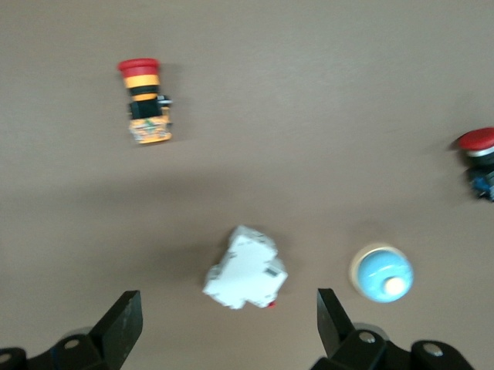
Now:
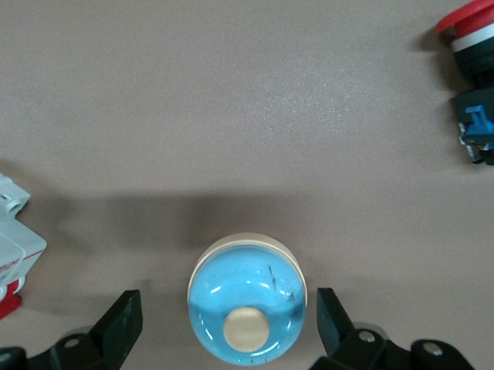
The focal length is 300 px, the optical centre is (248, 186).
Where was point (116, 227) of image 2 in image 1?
[314, 249]
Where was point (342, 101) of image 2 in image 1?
[416, 178]
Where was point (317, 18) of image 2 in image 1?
[403, 142]
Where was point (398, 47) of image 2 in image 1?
[440, 150]
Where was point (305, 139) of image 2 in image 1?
[400, 197]
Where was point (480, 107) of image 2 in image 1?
[482, 178]
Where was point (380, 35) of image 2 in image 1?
[432, 145]
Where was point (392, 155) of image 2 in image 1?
[440, 199]
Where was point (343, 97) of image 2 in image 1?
[416, 176]
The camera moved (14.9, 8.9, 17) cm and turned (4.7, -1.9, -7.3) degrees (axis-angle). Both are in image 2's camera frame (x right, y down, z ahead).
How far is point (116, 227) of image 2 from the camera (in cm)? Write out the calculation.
In image 1: (314, 249)
Lens distortion: small
Corrected for the turn = (314, 249) rotated by (-4.7, 1.9, 7.3) degrees = (316, 285)
Disparity in x = 316 - 116 = 200 px
Pixels from centre = 316 - 248 = 68 px
Depth = (focal length * move right - pixels from centre * move ahead) / disparity = (300 * 14.9 - 68 * 17) / 200 = (4470 - 1156) / 200 = 3314 / 200 = 16.6 cm
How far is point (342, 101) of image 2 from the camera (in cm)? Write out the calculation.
In image 1: (416, 178)
Lens distortion: small
Corrected for the turn = (416, 178) rotated by (-4.7, 1.9, 7.3) degrees = (428, 225)
Disparity in y = 225 - 101 = 124 px
Pixels from centre = 225 - 186 = 39 px
Depth = (focal length * move down - pixels from centre * move ahead) / disparity = (300 * 8.9 - 39 * 17) / 124 = (2670 - 663) / 124 = 2007 / 124 = 16.2 cm
